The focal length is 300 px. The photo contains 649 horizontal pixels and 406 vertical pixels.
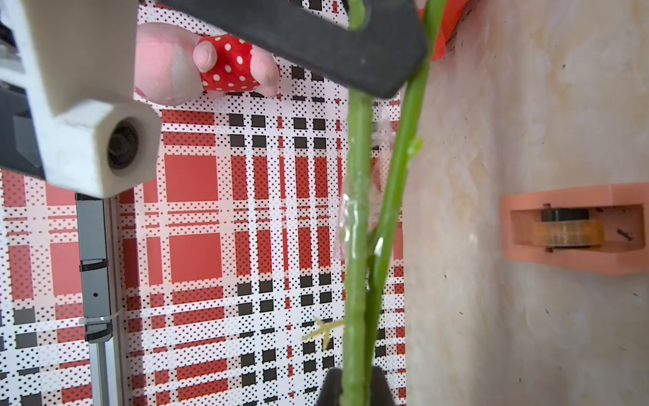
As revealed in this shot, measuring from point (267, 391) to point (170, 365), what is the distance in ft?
0.519

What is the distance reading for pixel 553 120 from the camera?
0.227 meters

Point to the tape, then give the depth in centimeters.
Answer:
(591,232), 15.6 centimeters

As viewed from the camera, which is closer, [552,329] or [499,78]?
[552,329]

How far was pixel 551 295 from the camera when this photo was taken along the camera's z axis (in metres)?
0.232

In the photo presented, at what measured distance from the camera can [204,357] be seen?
49.1 cm

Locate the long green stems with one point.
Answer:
(359,225)

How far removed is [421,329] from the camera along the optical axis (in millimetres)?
459

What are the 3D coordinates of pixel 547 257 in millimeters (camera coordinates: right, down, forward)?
(141, 32, 176)

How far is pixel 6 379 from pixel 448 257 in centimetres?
60.4

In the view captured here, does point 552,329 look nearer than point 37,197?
Yes

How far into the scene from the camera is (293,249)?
20.69 inches

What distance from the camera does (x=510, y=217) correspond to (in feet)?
0.667

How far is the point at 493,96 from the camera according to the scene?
293mm

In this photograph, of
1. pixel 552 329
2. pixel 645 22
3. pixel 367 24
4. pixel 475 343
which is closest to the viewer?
pixel 367 24

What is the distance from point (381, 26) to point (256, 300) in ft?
1.645

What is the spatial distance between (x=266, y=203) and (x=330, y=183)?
115 mm

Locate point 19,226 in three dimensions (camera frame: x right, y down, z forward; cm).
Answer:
(-40.0, 3.1, 43.9)

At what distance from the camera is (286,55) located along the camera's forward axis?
64 mm
